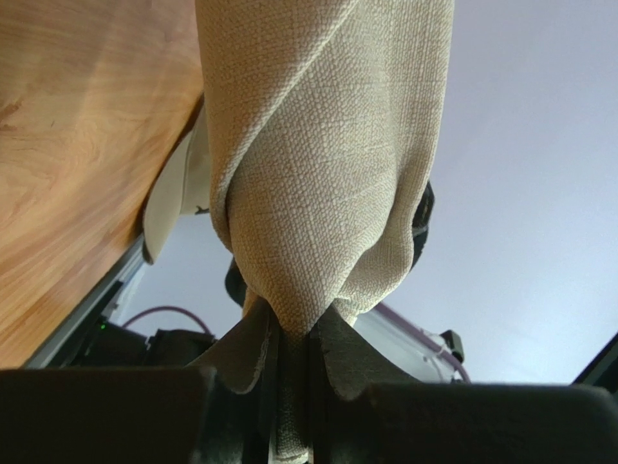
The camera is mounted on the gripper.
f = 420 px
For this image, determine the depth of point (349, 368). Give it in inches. 2.9 in
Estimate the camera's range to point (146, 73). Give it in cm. 26.2 cm
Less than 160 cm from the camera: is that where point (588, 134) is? yes
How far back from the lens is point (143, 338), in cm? 47.5 cm
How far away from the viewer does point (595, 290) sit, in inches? 33.3 in
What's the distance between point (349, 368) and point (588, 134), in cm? 84.1 cm
